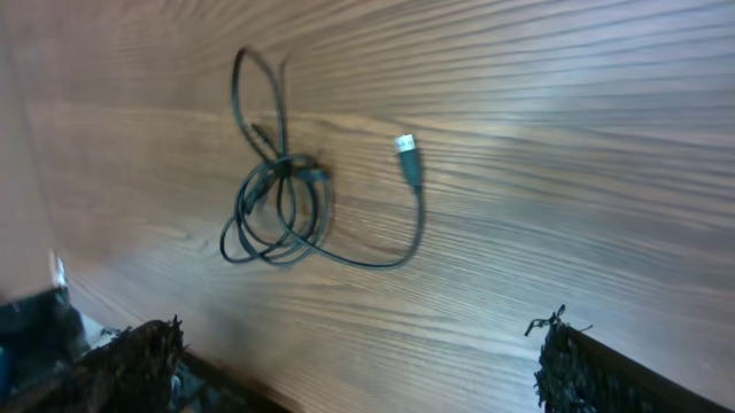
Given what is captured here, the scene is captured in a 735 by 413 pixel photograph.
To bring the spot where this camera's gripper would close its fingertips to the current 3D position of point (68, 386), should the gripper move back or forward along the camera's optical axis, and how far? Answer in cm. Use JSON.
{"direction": "back", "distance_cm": 3.5}

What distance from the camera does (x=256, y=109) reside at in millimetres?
378

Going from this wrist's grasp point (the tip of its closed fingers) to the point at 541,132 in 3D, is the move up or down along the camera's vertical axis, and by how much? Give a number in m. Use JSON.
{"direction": "up", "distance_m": 0.083}

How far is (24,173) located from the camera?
0.705 meters

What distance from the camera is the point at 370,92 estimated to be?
0.307m

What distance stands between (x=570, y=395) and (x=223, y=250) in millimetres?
440

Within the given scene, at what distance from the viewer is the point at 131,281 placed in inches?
24.50

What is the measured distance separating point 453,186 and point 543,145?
70mm

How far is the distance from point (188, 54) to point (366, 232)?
0.286 metres

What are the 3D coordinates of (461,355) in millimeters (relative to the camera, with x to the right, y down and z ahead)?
(83, 129, 319)

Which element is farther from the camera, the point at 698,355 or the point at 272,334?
the point at 272,334

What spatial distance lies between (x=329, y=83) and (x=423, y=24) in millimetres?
95

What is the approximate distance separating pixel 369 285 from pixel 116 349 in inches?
11.49

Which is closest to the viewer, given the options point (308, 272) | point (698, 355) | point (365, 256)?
point (698, 355)

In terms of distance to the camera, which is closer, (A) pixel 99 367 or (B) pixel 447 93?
(A) pixel 99 367

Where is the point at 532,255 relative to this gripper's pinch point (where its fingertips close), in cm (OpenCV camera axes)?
(12.2, 0.2, 17.4)

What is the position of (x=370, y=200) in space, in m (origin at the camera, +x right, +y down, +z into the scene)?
(0.006, -0.004, 0.331)

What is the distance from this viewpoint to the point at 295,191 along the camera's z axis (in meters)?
0.376

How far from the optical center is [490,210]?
0.277 metres

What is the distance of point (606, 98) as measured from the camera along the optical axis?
0.224 metres

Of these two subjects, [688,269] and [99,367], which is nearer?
[99,367]

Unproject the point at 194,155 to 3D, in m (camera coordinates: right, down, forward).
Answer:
(-0.205, -0.060, 0.449)

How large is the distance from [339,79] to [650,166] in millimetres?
232

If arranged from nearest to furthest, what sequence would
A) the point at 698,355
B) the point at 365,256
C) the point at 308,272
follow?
1. the point at 698,355
2. the point at 365,256
3. the point at 308,272

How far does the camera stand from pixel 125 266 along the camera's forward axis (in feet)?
2.031

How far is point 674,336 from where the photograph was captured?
23.4cm

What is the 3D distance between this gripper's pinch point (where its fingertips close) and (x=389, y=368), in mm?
300
